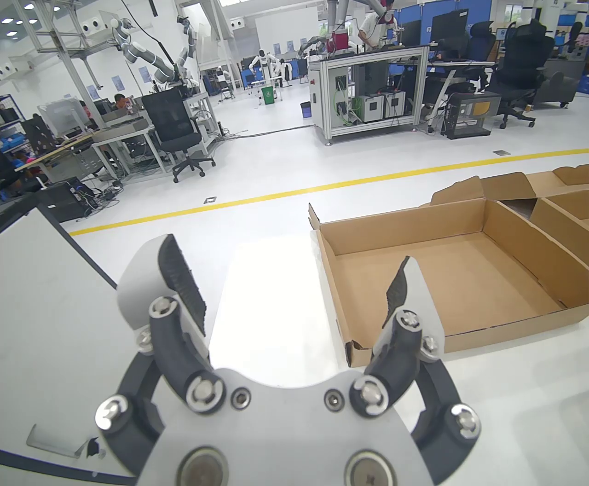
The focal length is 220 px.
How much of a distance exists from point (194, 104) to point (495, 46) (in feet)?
15.030

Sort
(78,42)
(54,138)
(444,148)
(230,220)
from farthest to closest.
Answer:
(78,42) > (54,138) > (444,148) > (230,220)

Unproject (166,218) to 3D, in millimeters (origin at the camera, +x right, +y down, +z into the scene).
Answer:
(-1172, -267, 2110)

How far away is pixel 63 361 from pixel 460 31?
12.441ft

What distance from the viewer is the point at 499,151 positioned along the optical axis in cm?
207.0

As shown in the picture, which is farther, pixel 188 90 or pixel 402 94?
pixel 188 90

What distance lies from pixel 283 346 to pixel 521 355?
294 millimetres

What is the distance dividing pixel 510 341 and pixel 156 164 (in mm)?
4316

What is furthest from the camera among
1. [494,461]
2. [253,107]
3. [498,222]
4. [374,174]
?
[253,107]

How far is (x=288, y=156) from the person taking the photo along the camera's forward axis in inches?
111.79

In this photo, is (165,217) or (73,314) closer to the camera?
(73,314)

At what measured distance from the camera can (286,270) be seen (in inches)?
16.60

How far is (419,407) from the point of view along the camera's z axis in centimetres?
22.4

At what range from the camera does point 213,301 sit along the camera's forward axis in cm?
127.3

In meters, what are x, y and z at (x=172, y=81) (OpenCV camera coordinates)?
(-1.697, -2.451, 3.123)

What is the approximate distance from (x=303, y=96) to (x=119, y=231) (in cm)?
510.9

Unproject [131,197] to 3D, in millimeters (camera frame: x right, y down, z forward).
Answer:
(-1979, -620, 2733)

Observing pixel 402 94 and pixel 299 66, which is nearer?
pixel 402 94

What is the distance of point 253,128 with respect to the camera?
165.27 inches

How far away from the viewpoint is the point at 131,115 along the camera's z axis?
3400 mm

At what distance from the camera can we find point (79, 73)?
3.418 metres

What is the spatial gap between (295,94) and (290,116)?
6.077 ft

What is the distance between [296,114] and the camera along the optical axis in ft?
14.324
